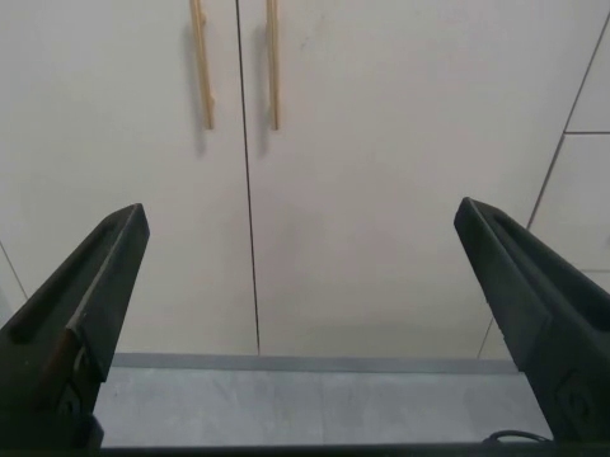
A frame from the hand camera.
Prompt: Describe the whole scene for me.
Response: The camera faces a pair of plain off-white cabinet doors with thin vertical wood-coloured handles near the top, either side of a dark centre gap. More pale panels show at the right edge, and a grey floor runs along the bottom. Two dark gripper fingers angle in from the lower left and right.

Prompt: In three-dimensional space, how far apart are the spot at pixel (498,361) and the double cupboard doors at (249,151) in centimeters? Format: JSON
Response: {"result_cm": 62.9}

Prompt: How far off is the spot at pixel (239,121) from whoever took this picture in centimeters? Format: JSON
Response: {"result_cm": 49.4}

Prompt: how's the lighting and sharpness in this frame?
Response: Dim, flat light; slightly soft

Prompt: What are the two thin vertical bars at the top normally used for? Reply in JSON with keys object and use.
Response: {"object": "door handles", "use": "pulling the cabinet doors open and pushing them closed"}

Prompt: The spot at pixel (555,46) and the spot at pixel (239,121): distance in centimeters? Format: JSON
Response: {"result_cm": 35.2}

